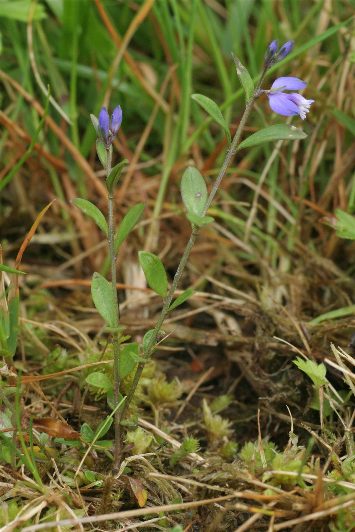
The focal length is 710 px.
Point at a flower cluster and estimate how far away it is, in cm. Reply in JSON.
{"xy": [285, 83], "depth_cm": 12.9}
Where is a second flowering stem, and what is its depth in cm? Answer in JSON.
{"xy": [116, 315], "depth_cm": 13.6}
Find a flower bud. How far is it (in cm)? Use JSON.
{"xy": [104, 126], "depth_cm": 12.6}
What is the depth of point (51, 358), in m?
0.17
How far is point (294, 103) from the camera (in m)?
0.13
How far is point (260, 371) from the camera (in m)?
0.17
